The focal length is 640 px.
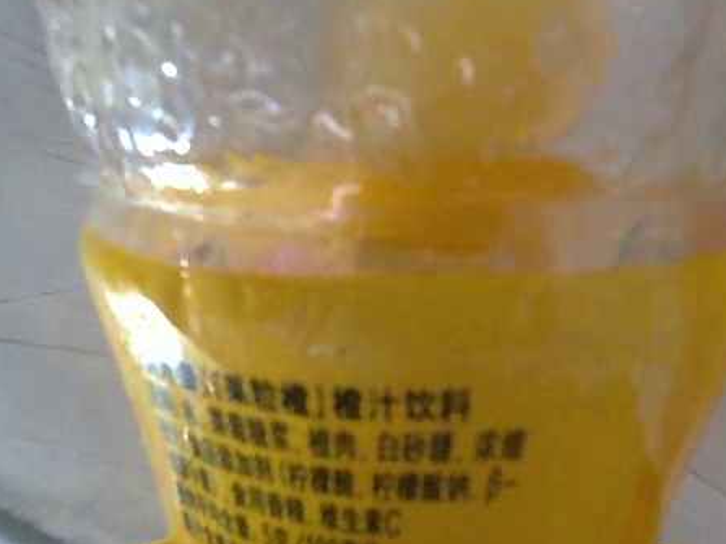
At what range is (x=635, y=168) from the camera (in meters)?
0.099

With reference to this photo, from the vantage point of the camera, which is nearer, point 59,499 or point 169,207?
point 169,207

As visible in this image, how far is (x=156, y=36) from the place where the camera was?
0.107 metres

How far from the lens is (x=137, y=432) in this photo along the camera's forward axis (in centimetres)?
13.1

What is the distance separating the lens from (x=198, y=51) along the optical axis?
0.106 meters

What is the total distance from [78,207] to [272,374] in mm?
83

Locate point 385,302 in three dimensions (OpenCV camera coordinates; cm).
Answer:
(0.2, 0.3, 5.2)

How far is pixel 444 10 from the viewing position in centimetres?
9.4

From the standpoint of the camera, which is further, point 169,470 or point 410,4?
point 410,4

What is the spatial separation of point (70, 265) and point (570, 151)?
0.303 ft

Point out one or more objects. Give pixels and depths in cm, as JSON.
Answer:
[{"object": "yellow-labelled bottle", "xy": [418, 418], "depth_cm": 5.0}]

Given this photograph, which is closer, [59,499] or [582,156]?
[582,156]

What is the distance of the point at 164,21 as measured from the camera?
0.106 metres

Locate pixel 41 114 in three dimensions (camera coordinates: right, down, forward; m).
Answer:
(-0.057, -0.028, 0.115)

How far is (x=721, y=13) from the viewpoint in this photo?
0.306 ft

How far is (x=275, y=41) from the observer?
0.102 metres
